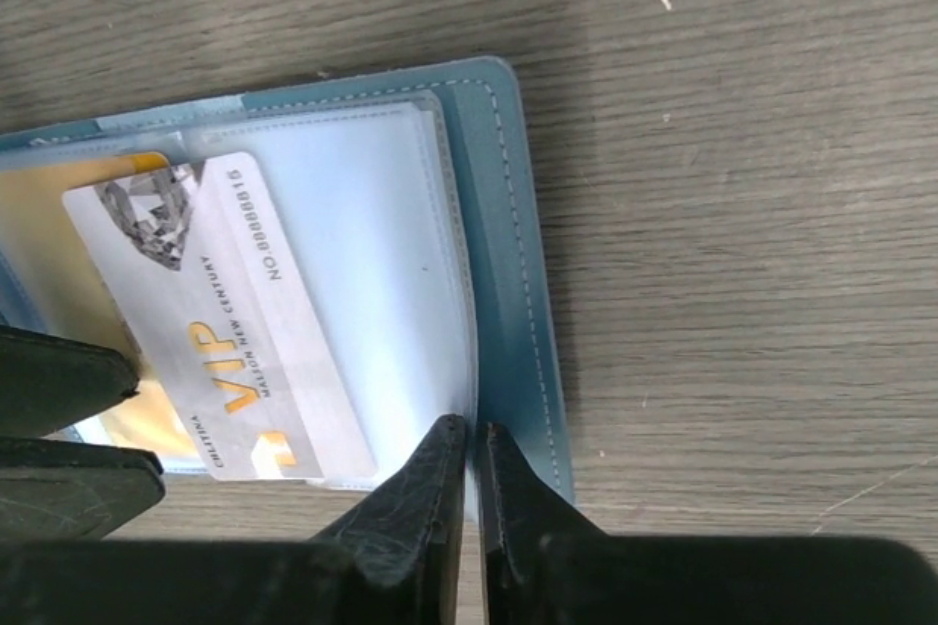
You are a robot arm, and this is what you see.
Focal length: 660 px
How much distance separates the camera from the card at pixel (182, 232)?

148 millimeters.

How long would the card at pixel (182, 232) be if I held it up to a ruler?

85 millimeters.

